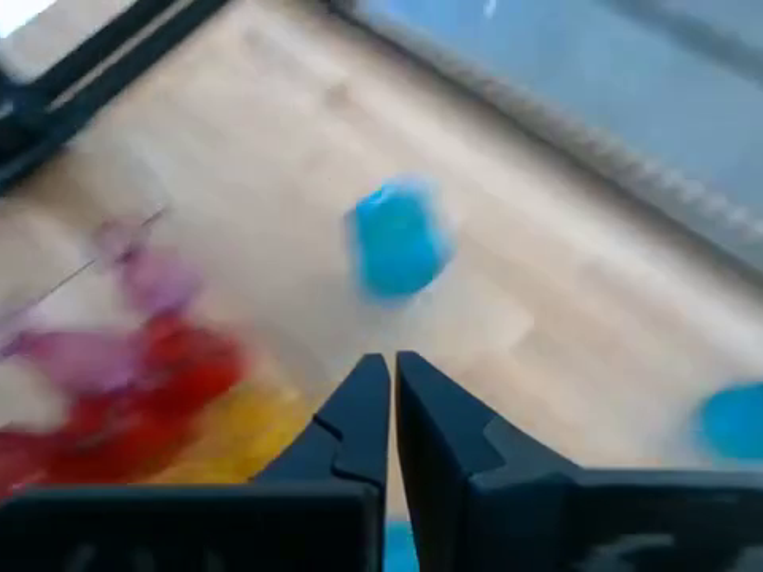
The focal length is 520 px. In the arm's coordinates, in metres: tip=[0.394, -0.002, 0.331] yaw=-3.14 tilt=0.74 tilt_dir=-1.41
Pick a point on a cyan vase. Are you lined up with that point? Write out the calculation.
Cyan vase: pixel (398, 239)
Spot straight below the gripper: (411, 457)
Gap right in the image ≈ -0.003 m
Gap up in the image ≈ 0.149 m
Image right, in the arm's axes = (cos(yaw), sin(yaw)) = (cos(-3.14), sin(-3.14)) = (-1.000, -0.002)
Image up, in the arm's axes = (-sin(yaw), cos(yaw)) = (0.002, -1.000)
Move = gap right * image right + gap up * image up = -0.003 * (-1.000, -0.002) + 0.149 * (0.002, -1.000) = (0.003, -0.149) m
New position = tip + move = (0.394, -0.002) + (0.003, -0.149) = (0.397, -0.151) m
Distance to move = sqrt(0.003^2 + (-0.149)^2) = 0.149 m
Lined up (within 0.02 m)? 0.149 >= 0.02, so no
